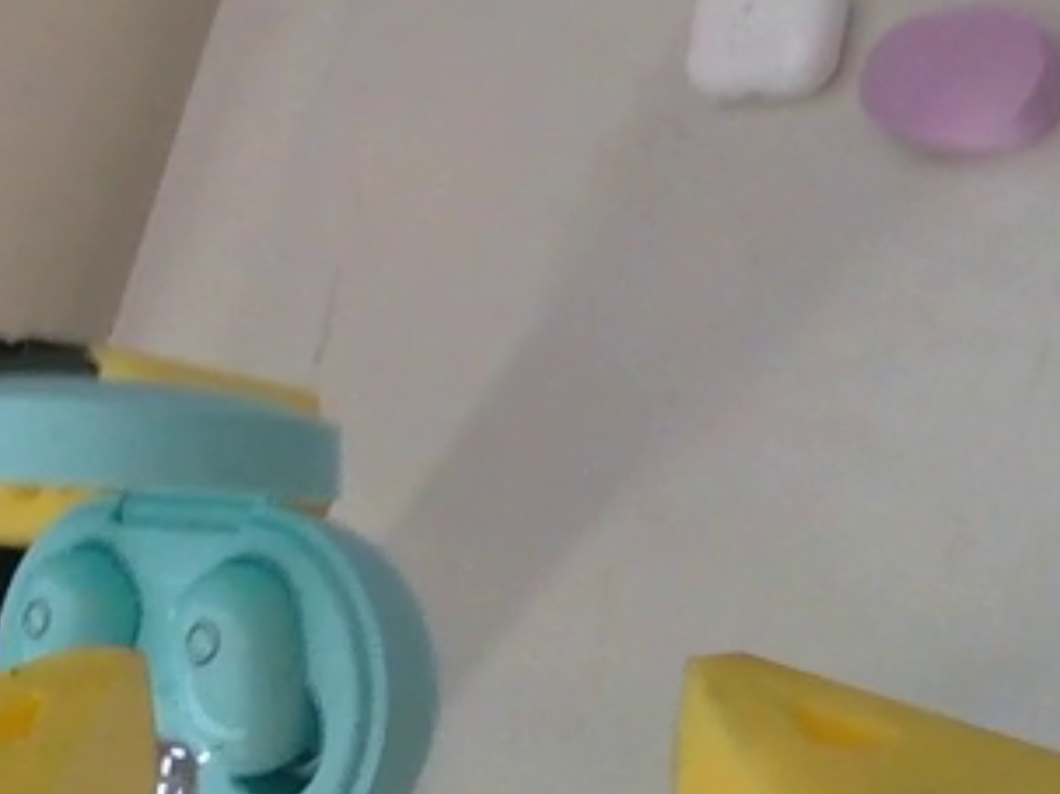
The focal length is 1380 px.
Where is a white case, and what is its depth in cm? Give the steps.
Position in the image: (767, 36)
Opposite edges: (692, 39), (845, 30)
Size in pixels = √((845 - 692)² + (39 - 30)²) = 153 px
True size ≈ 5.4 cm
Depth = focal length · true size / size in pixels = 1380 · 5.4 / 153 = 48.7 cm
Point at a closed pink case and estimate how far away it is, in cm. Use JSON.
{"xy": [967, 78], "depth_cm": 40.5}
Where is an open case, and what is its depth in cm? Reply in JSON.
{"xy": [334, 732], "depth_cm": 13.9}
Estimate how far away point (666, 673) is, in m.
0.46
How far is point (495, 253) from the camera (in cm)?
57.4
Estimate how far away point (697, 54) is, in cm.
49.3
